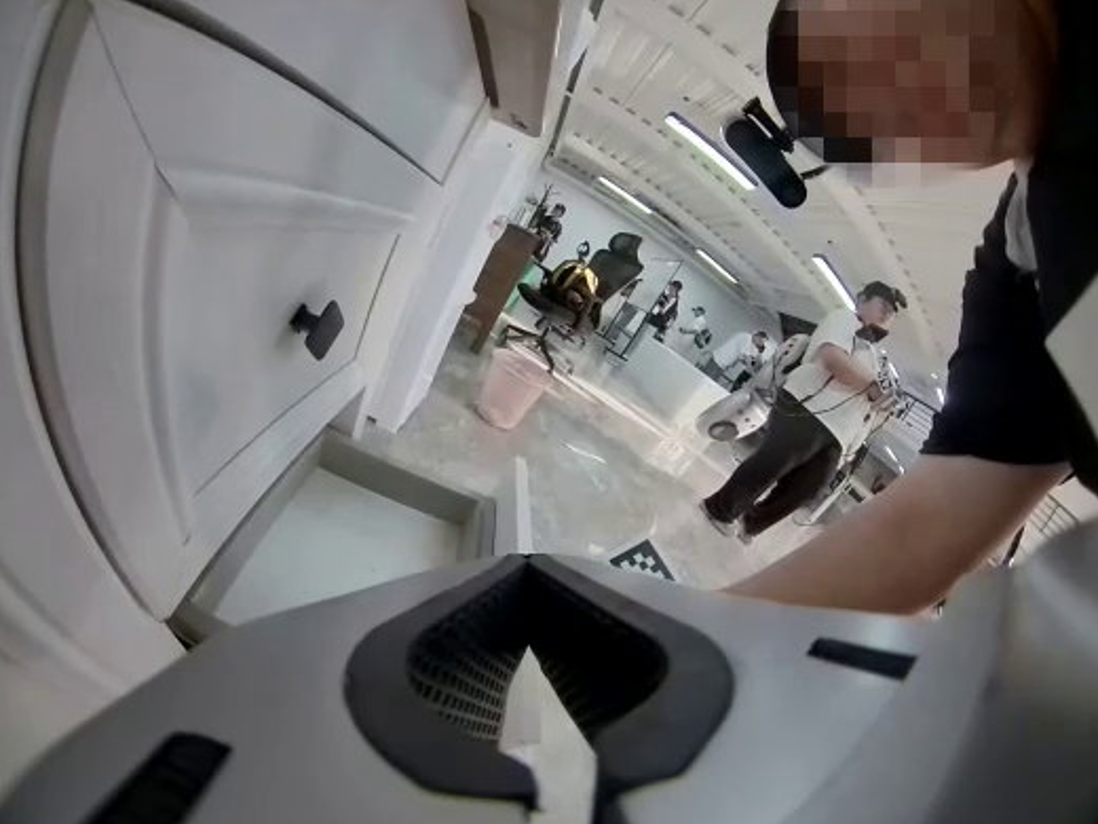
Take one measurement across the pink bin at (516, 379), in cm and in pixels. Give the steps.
Physical span ≈ 32.7 cm
Edges: (492, 424), (525, 358)
Span in pixels = sqrt((525 - 492)^2 + (424 - 358)^2) = 74 px
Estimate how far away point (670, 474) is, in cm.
197.1
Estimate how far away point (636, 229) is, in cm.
543.8
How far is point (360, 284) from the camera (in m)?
0.221
